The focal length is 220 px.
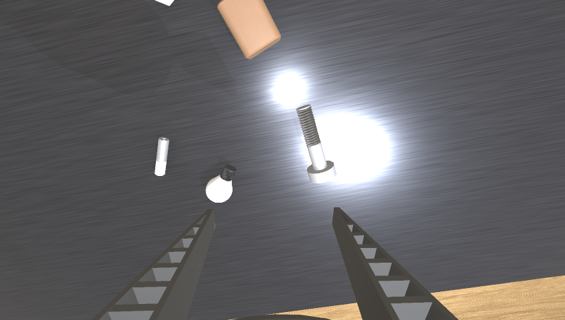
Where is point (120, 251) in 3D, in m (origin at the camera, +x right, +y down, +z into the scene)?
(-0.224, 0.126, 0.303)

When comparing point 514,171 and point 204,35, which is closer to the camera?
point 204,35

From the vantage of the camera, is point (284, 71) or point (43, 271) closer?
point (284, 71)

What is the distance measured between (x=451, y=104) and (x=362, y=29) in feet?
0.41

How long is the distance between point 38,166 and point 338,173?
0.35m

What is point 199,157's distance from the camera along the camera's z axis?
0.25 meters

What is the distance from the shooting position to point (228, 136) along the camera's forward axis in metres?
0.24

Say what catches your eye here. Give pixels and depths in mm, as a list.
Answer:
- bolt (315, 148): 225 mm
- battery (161, 156): 241 mm
- charger (250, 25): 183 mm
- bulb (221, 185): 238 mm

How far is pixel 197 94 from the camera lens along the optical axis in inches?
8.95

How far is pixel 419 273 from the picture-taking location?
318mm

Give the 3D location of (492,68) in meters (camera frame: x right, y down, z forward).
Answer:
(0.210, -0.092, 0.219)

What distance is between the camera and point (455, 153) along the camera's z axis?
25.1 cm

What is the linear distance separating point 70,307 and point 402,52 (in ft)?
1.89

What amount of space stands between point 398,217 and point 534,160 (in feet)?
0.54

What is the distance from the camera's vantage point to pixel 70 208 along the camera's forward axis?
277mm

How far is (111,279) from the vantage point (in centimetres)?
32.1

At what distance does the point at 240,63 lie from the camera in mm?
217

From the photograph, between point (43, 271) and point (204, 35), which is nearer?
point (204, 35)
